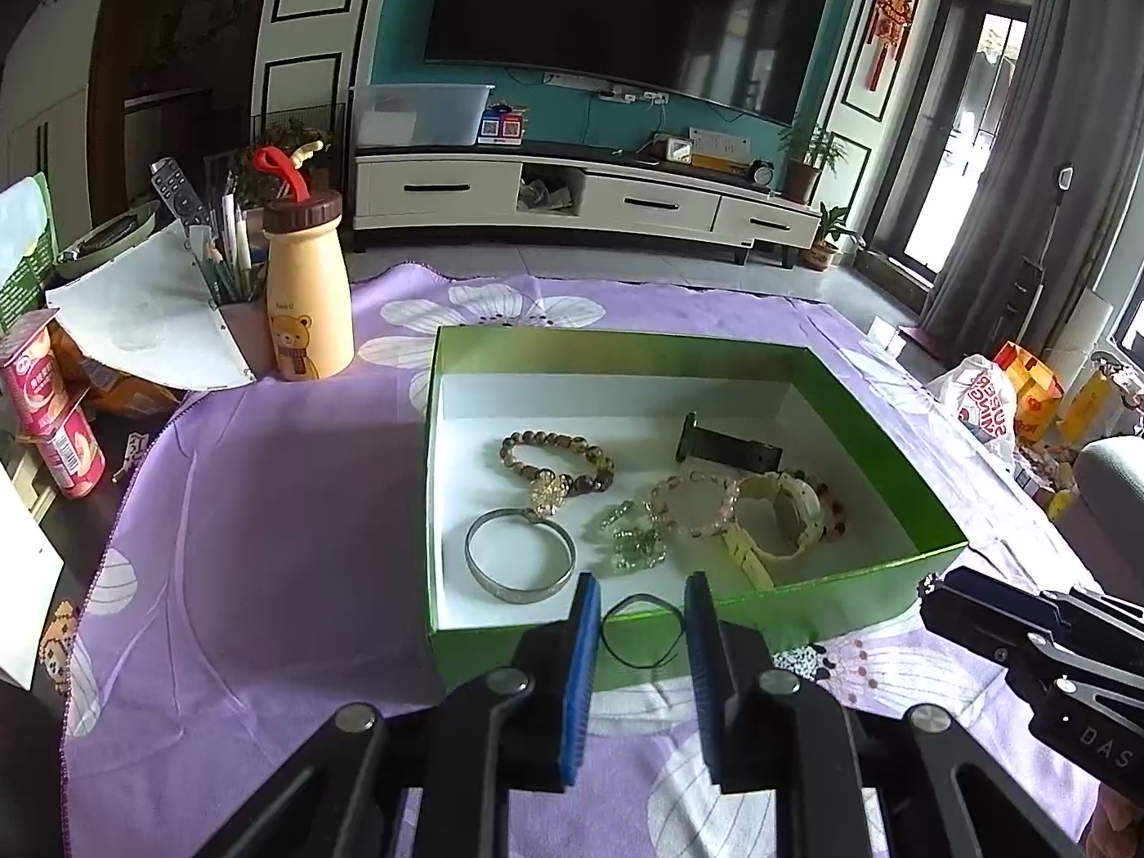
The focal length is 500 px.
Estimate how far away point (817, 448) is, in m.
0.368
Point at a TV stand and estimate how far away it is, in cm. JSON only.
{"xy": [575, 195], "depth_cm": 172.9}
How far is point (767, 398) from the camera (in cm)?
39.7
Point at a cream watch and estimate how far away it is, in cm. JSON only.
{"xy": [784, 514], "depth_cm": 30.5}
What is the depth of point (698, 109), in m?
1.834
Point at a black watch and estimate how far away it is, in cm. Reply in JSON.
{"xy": [726, 449], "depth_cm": 31.0}
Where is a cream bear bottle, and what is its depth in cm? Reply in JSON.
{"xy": [306, 293], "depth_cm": 28.6}
